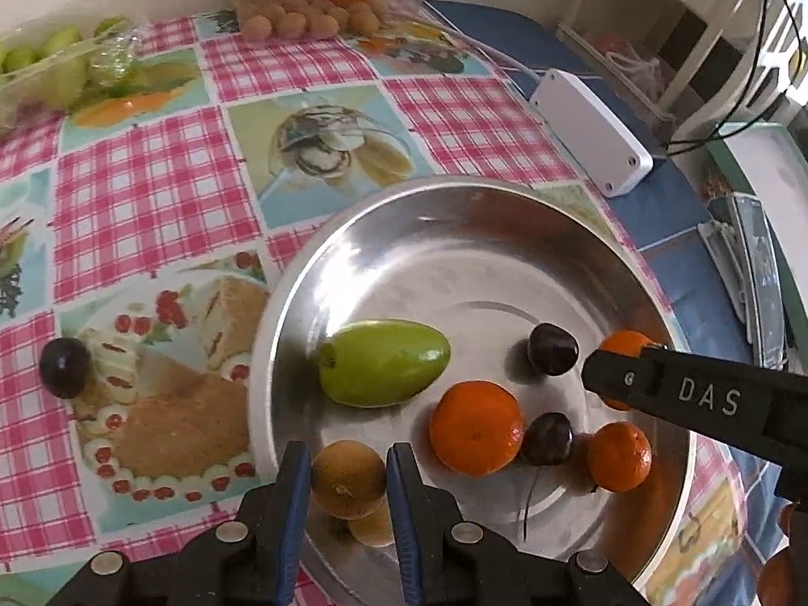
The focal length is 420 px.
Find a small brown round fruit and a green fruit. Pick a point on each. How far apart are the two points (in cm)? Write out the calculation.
Small brown round fruit: at (345, 470), depth ≈ 12.0 cm
Green fruit: at (375, 364), depth ≈ 16.0 cm
Offset across the image ≈ 3.2 cm
Depth offset = 16.0 - 12.0 = 4.0 cm
Straight-line distance = √(offset across the image² + depth offset²) = √(3.2² + 4.0²) = 5.1 cm
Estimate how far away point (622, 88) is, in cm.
37.5
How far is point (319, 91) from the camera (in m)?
0.260
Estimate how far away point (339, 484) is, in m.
0.119
